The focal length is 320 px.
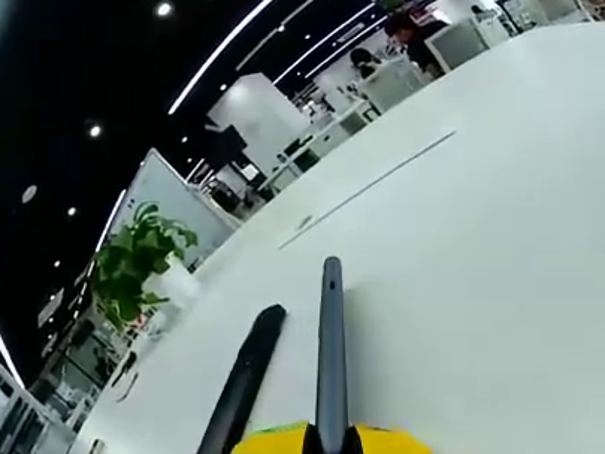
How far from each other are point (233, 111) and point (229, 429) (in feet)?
20.066

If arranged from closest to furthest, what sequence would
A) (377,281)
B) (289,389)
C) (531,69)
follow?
(289,389) < (377,281) < (531,69)

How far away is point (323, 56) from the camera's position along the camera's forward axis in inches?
228.93

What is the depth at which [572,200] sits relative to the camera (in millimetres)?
118

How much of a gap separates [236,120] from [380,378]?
19.982ft

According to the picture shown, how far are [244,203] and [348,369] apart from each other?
515.8cm

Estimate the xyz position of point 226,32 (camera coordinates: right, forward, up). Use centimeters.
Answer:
(-108.1, 370.9, 277.4)

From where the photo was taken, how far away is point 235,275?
0.572 meters

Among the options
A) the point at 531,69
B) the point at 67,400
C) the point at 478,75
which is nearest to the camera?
the point at 531,69

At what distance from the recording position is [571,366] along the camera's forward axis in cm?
6.6

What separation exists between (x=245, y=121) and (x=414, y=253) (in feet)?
19.643

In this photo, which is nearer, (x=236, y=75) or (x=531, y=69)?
(x=531, y=69)

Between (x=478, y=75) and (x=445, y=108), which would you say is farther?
(x=478, y=75)

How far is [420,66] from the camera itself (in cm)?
209.3

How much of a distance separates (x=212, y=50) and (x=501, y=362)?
4.849 metres

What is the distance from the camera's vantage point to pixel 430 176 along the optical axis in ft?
0.900

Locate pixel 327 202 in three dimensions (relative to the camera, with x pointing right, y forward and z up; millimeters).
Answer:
(38, 477, 38)

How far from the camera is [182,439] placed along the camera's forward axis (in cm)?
21.7

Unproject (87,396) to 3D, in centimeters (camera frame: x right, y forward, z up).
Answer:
(-398.5, 407.1, -277.4)

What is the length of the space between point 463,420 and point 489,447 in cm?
1.6

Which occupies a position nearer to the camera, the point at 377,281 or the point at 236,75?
the point at 377,281

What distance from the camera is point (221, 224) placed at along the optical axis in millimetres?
1581

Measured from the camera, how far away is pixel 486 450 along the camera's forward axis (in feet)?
0.221
